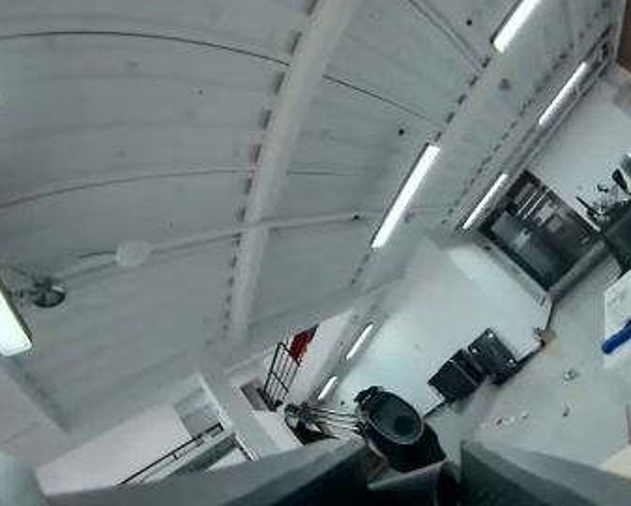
Is the surface at column 180, row 214 set back farther from the camera than the surface at column 493, row 242? True or false? -> False
Estimate depth: the surface at column 336, row 328. Answer in feet. -> Its depth is about 15.9 feet.
Report the depth value at the surface at column 206, row 357. Answer in feet. -> Estimated at 9.6 feet.
From where this photo was taken, how far away is the surface at column 169, row 203 (feet)? -> 6.1 feet, roughly.
Please verify whether the lens is less than 10 feet from the surface at column 255, row 443. True or false? -> True
